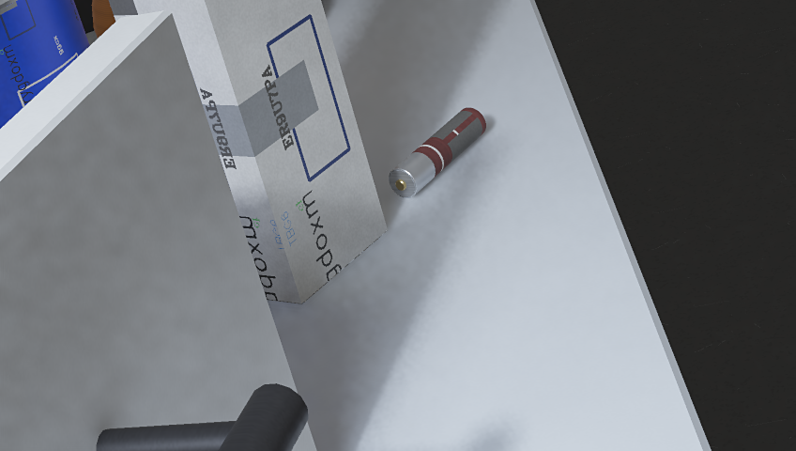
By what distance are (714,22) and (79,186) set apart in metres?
2.651

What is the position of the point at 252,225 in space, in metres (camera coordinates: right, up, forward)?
(-0.041, 0.000, 0.477)

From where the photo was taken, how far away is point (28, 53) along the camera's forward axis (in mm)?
450

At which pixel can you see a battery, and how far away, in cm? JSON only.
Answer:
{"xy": [436, 152], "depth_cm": 53.4}

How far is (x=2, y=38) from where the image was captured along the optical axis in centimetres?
44.4

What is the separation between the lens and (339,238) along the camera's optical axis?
493 mm

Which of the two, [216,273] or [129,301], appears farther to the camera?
[216,273]

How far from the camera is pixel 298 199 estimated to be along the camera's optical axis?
47.8cm

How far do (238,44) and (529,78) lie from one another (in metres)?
0.165

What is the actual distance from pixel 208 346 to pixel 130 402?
3.4 cm

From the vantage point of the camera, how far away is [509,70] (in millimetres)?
605

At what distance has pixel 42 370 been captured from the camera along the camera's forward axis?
28.4 cm

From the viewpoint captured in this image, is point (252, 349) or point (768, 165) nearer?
point (252, 349)

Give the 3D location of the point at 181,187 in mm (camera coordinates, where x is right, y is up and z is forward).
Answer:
(-43, 8, 337)

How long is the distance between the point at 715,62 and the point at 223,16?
7.655ft

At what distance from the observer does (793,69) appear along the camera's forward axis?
102.55 inches

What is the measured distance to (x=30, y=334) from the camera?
0.925 ft

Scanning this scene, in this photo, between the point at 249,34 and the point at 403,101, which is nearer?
the point at 249,34
